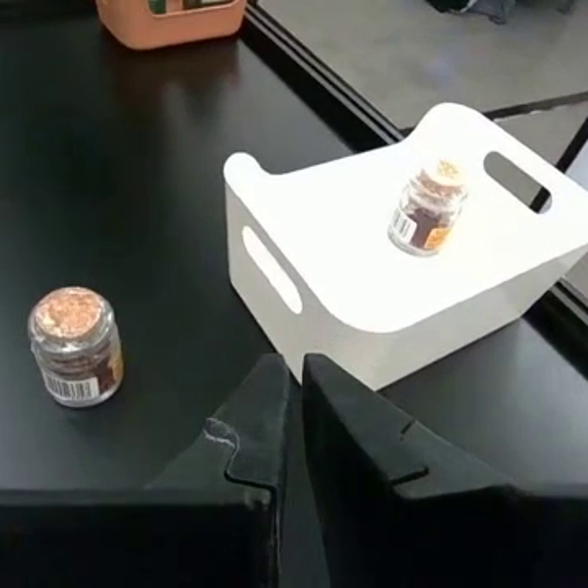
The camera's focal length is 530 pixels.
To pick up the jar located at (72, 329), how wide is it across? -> approximately 0.038 m
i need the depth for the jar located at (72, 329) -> approximately 0.240 m
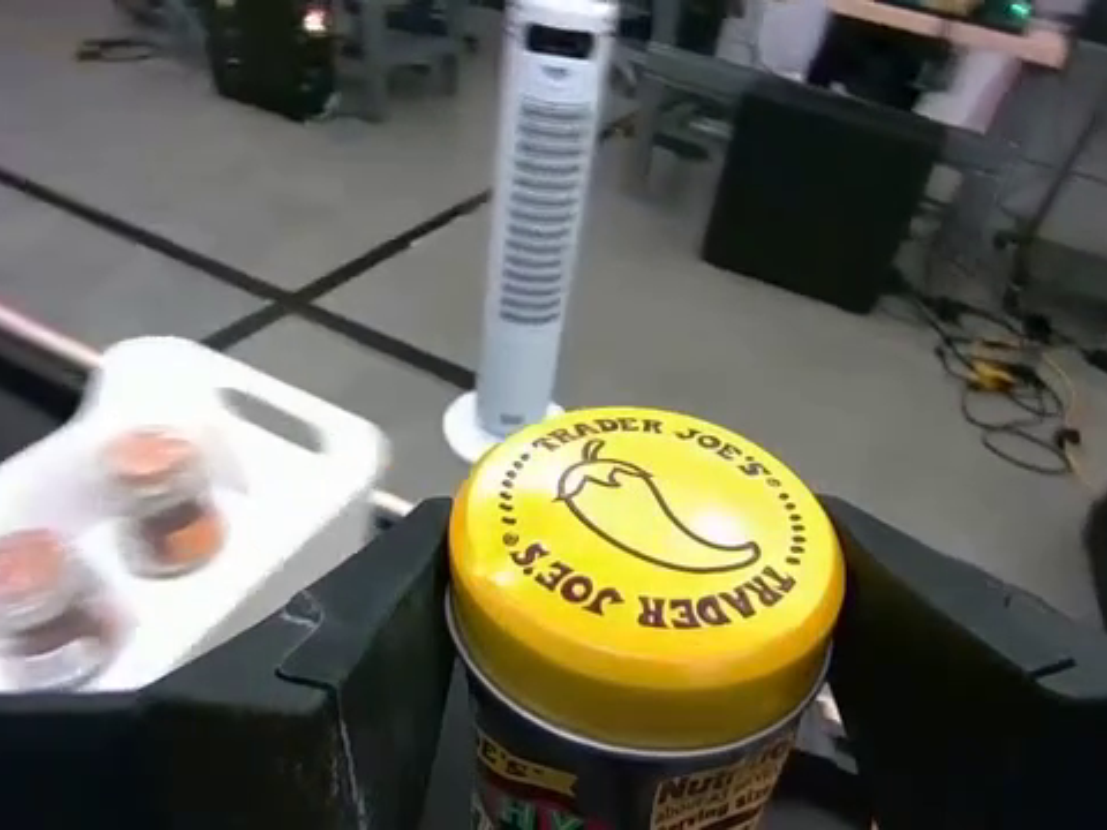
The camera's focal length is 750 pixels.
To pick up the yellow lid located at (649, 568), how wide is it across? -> approximately 0.043 m
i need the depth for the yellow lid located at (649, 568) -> approximately 0.081 m
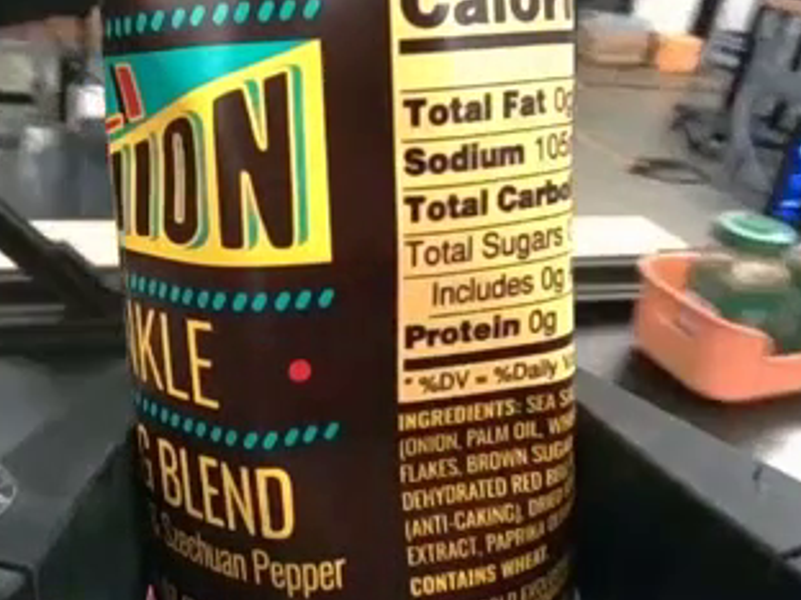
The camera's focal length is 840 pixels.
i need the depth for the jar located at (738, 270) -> approximately 0.513 m
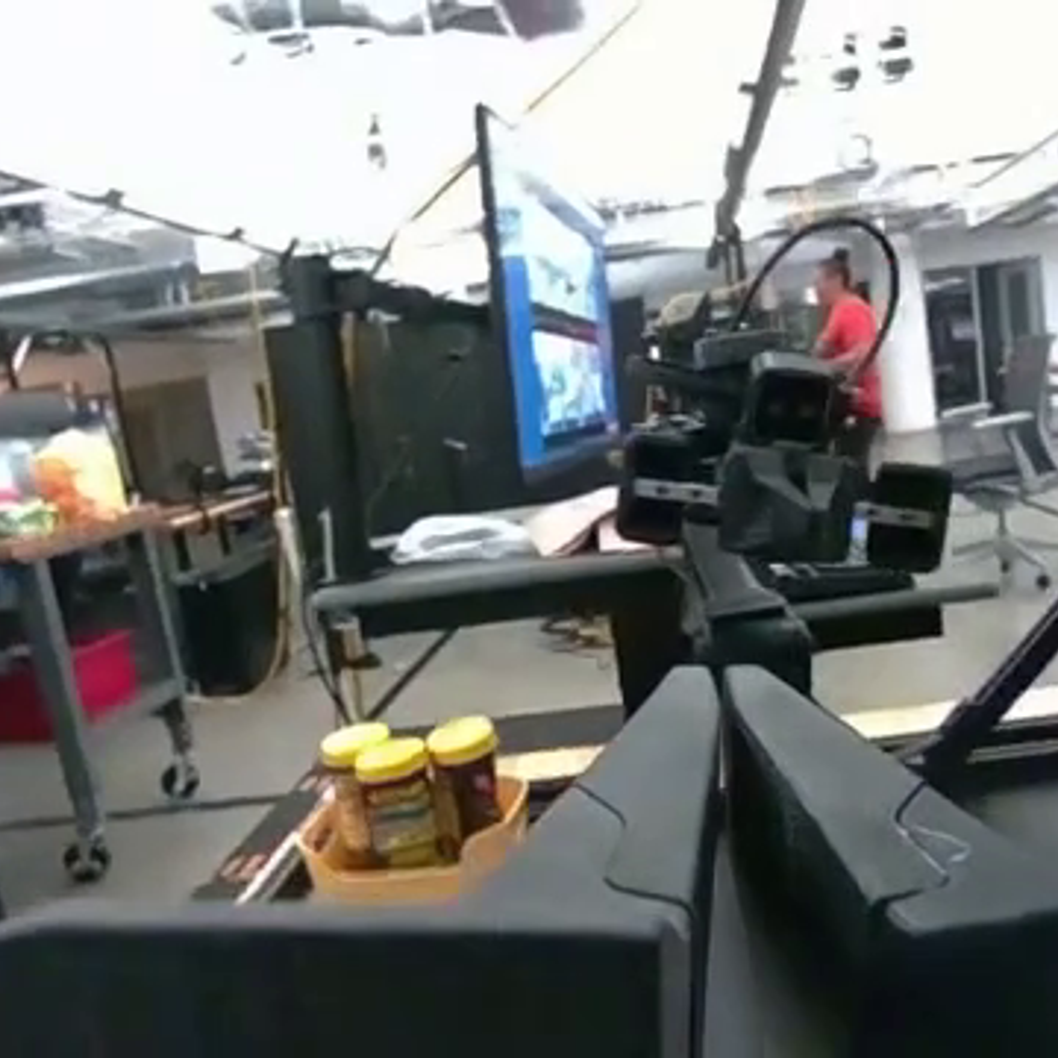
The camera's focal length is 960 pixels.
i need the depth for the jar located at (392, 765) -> approximately 0.652 m
